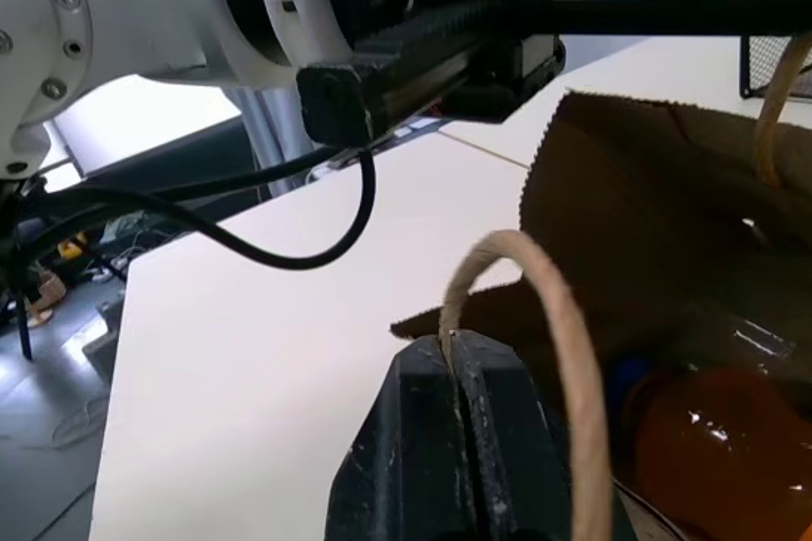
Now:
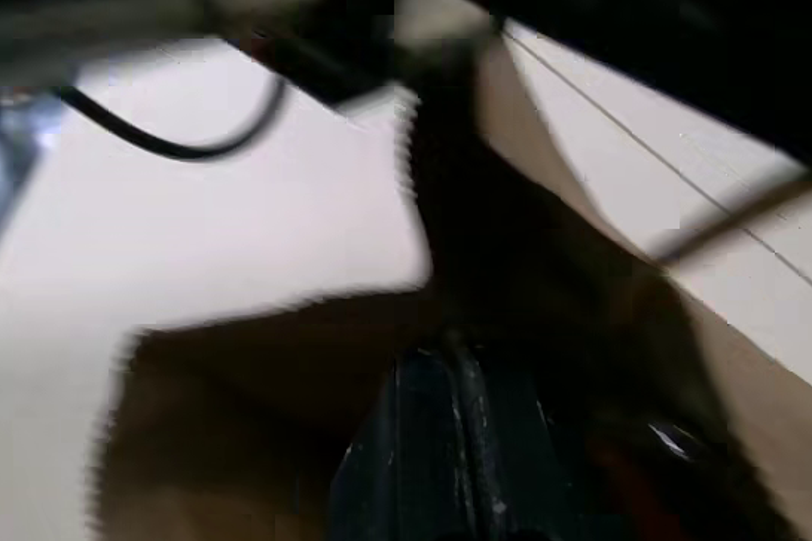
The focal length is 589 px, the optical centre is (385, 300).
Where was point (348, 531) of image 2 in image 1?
on the gripper
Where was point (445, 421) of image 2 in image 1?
on the gripper
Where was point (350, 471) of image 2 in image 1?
on the gripper
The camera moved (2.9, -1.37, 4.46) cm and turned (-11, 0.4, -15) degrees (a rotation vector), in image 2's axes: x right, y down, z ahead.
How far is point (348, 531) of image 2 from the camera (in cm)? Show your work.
In image 1: it moves with the camera, so can't triangulate
Depth ≈ 6.2 cm
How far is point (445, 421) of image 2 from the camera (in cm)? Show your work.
In image 1: it moves with the camera, so can't triangulate
Depth ≈ 7.0 cm
